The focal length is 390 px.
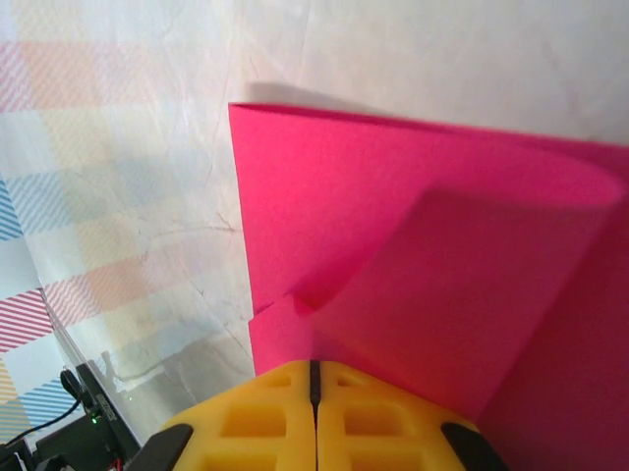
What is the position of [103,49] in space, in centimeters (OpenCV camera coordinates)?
(-7.1, -6.5, 13.2)

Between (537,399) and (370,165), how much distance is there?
4.3 centimetres

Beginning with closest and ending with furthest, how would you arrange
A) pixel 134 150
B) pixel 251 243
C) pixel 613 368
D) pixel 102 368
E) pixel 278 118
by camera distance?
pixel 613 368
pixel 278 118
pixel 251 243
pixel 134 150
pixel 102 368

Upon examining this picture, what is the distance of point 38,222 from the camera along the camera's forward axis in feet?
1.243

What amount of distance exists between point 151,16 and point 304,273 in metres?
0.080

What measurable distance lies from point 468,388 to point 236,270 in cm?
6.9

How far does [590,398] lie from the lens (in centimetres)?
5.1

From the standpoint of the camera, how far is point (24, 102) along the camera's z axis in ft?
0.836

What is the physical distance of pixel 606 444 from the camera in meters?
0.051

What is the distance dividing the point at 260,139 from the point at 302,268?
2.9 cm

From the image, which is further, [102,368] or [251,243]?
[102,368]

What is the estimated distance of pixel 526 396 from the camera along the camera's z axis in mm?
58

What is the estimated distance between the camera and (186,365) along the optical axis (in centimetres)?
17.2

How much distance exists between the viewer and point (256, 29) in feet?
0.247

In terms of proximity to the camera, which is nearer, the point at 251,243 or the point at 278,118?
the point at 278,118

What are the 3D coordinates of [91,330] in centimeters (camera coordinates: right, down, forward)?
(-19.4, 8.3, 34.1)

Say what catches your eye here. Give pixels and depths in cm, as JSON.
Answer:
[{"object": "paper", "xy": [462, 294], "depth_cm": 5.9}]

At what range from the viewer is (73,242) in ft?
0.916
